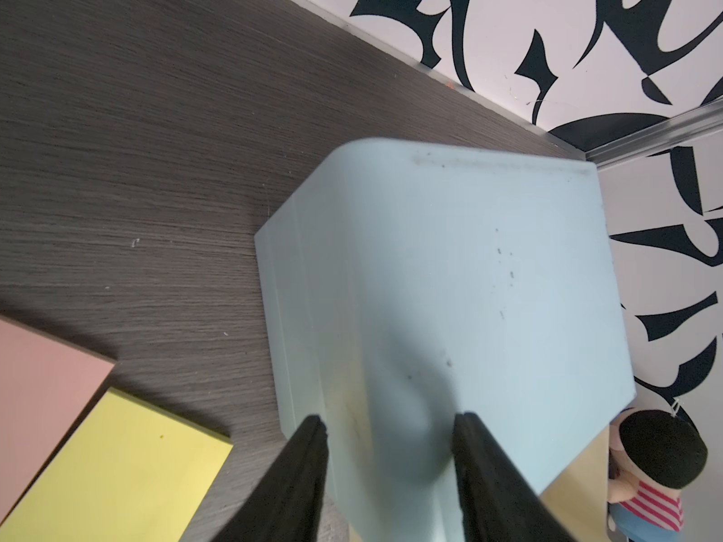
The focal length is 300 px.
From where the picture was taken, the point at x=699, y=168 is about 45.9 centimetres away.
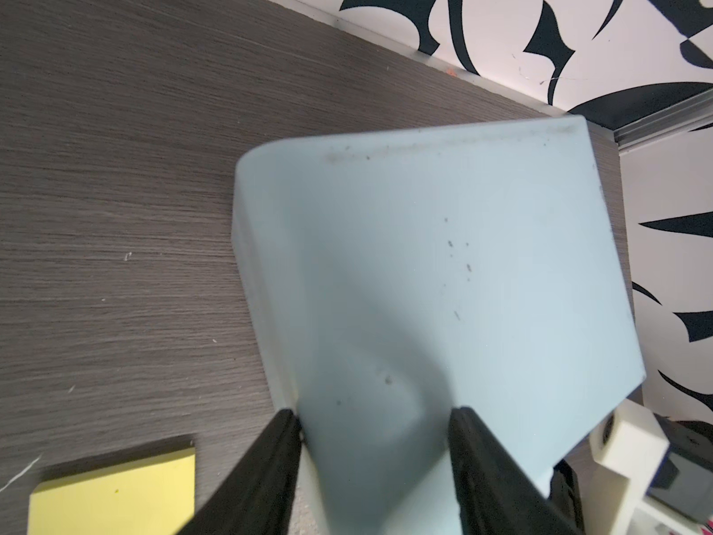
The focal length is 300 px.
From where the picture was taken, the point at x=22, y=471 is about 17.7 centimetres away.
